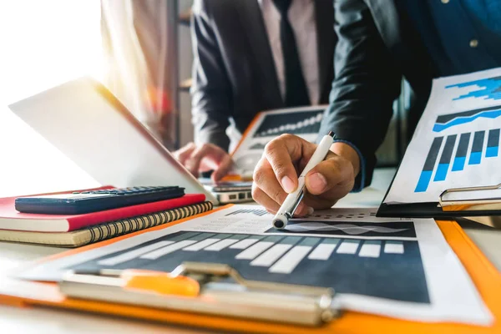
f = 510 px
From where the picture was taken, the laptop located at (111, 140) is about 46 cm away.
The distance from the camera to the black calculator located at (95, 199) is 36 cm.
The metal clipboard clip located at (204, 292) is at a depth of 24 cm.
The spot at pixel (402, 53) lies at roughly 60 cm from the camera.
Between the spot at pixel (434, 180) and the spot at pixel (492, 5), the one that comes first in depth is the spot at pixel (434, 180).
Seen from the camera, the spot at pixel (370, 95) lies at a depth of 57 cm.
The metal clipboard clip located at (204, 292) lies at a distance from the black calculator located at (95, 199) of about 16 cm.
